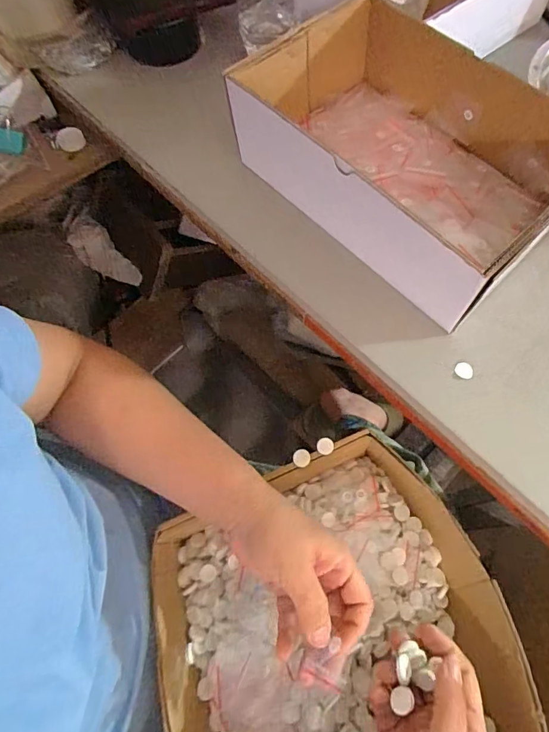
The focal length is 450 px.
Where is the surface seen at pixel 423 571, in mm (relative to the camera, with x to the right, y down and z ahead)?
(140, 186, 430)

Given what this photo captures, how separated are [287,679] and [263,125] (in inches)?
18.35

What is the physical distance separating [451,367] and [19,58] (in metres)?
0.601

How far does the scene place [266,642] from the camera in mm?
412

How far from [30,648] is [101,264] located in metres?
0.728

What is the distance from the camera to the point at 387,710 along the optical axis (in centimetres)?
34.9

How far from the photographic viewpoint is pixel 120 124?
60.0 cm

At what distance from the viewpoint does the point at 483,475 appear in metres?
0.362

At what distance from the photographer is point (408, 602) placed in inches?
16.63

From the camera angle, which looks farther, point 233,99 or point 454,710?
point 233,99

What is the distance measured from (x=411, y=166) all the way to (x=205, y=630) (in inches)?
18.48

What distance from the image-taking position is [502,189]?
1.385 ft

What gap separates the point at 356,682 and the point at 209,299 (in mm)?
812

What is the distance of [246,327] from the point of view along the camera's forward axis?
3.598 feet

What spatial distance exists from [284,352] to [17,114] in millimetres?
691

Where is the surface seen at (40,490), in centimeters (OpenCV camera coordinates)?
(-15.0, 7.8, 32.7)

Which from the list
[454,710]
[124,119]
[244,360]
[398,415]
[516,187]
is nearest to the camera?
[454,710]

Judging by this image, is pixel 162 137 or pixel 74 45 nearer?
pixel 74 45

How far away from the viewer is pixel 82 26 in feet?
1.676

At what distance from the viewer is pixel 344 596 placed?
13.74 inches

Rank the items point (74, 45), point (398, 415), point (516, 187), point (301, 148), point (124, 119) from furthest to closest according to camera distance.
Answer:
point (398, 415) → point (124, 119) → point (74, 45) → point (516, 187) → point (301, 148)

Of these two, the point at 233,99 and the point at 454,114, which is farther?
the point at 454,114

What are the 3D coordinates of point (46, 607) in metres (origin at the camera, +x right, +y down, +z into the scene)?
(-0.132, 0.140, 0.306)
